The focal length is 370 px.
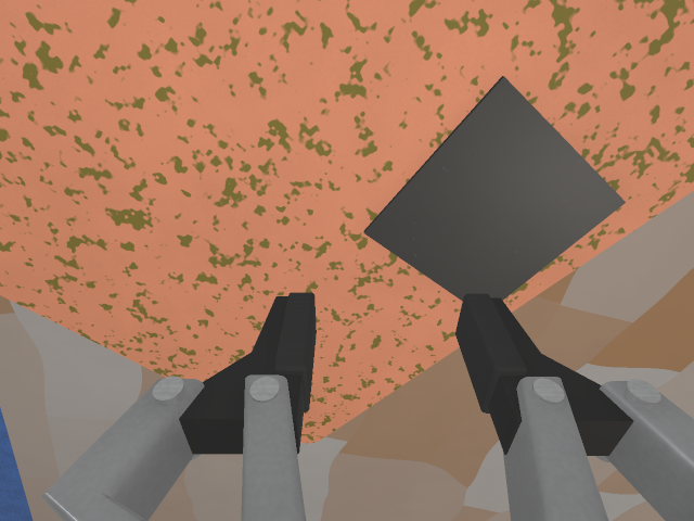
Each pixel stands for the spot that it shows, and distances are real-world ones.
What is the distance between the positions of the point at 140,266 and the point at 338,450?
178mm

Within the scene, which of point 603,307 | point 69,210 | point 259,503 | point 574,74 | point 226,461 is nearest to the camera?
point 259,503

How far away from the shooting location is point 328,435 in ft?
0.816

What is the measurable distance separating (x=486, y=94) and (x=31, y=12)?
155 mm

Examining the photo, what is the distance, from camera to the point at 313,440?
25.1 cm

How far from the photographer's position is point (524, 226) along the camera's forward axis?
163 millimetres

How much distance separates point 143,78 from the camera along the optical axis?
0.132 metres

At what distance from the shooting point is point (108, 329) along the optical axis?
19.6 cm

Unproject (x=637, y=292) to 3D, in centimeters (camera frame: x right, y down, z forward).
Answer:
(14.4, 1.6, 18.6)

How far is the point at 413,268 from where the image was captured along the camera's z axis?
0.177 meters

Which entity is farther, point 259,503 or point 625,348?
point 625,348

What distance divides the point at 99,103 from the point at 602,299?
0.778 ft

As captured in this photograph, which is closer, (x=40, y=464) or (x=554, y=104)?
(x=554, y=104)

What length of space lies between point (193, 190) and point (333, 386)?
135 mm

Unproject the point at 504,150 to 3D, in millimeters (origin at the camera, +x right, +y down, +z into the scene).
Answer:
(61, -43, 145)

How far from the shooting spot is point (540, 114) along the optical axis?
138 mm

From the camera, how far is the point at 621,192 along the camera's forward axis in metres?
0.157
